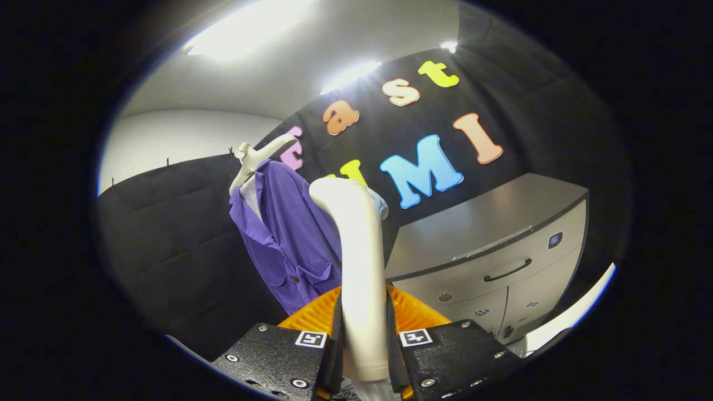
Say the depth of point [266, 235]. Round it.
45 cm
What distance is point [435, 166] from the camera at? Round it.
81 cm
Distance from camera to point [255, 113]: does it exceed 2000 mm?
yes
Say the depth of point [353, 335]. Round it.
9 cm
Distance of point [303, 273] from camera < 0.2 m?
no
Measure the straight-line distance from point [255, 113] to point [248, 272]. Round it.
305 cm
